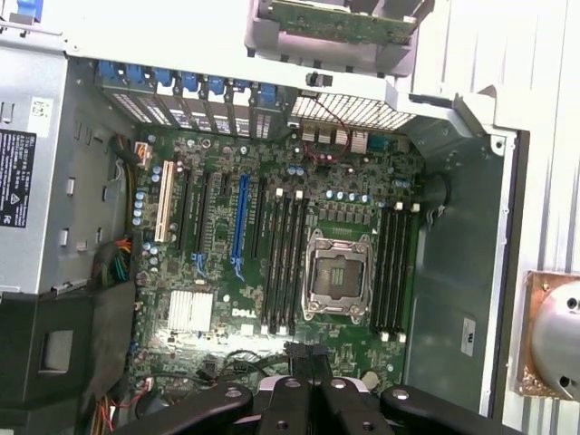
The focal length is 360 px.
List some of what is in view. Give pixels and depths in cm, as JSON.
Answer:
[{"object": "ram stick", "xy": [294, 263], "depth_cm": 40.0}, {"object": "bare square chip socket", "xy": [337, 277], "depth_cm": 40.5}, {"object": "green board", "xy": [227, 272], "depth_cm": 39.3}]

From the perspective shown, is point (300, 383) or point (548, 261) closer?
point (300, 383)

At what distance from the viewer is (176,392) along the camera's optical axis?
0.385 meters

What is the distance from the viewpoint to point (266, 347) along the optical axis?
39.7cm

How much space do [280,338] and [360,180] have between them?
200mm

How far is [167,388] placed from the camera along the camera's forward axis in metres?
0.385

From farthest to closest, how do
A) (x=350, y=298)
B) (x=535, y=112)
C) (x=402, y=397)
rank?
(x=350, y=298), (x=535, y=112), (x=402, y=397)

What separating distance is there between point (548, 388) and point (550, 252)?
0.171 m

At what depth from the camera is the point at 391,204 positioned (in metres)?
0.414

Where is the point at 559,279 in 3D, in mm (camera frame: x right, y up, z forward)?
(347, -74, 453)

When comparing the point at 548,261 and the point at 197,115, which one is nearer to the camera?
the point at 197,115

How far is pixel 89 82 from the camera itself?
273 millimetres

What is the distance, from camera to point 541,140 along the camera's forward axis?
46.0cm

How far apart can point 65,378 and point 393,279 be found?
0.326 metres

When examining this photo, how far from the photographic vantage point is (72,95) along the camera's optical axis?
252 mm

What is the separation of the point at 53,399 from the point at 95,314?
0.062 meters

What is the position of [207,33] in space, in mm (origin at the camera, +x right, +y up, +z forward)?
(-96, 220, 415)

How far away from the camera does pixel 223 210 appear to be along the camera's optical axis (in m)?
0.395
